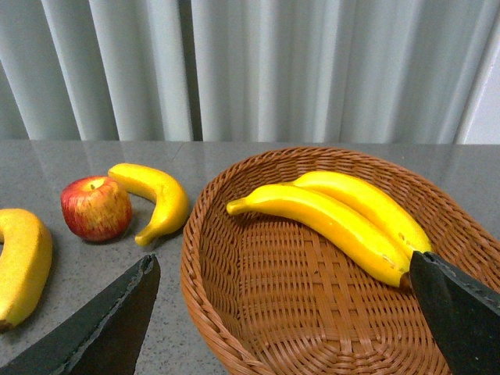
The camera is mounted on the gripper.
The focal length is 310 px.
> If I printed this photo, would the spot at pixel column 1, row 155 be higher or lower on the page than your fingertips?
higher
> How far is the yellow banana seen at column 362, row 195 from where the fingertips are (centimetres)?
27.9 cm
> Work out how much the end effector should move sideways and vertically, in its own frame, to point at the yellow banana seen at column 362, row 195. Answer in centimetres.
11.8 cm right and 11.1 cm down
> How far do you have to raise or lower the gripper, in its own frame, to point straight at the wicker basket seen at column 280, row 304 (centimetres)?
15.2 cm down
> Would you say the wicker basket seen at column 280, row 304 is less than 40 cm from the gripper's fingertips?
yes
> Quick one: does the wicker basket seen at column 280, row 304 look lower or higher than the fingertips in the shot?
lower
